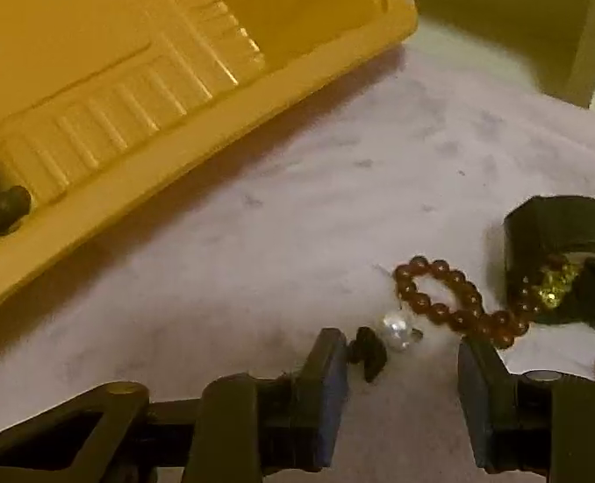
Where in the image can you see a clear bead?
[402, 331]

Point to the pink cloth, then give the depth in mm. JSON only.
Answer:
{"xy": [336, 181], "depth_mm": 228}

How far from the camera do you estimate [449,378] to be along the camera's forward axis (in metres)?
0.168

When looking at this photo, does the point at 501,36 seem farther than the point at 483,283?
Yes

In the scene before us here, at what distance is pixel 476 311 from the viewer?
0.182 meters

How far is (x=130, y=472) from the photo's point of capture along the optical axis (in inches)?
3.06

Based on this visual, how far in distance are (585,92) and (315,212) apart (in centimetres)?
13.7

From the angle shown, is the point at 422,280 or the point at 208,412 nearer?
the point at 208,412

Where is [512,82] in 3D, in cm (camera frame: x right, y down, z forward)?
(10.3, -7.7, 29.8)

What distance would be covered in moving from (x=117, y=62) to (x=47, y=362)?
0.451 feet

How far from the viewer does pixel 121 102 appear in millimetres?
250

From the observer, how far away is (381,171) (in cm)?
23.3

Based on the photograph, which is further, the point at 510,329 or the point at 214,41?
the point at 214,41

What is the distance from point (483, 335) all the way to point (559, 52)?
211mm

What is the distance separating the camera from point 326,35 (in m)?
0.273

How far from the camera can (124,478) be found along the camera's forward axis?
0.075 m

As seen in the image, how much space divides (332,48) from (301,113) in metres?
0.036

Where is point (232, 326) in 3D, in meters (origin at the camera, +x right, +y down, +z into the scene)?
(-0.018, 0.023, 0.180)

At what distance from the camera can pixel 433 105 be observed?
26.4cm
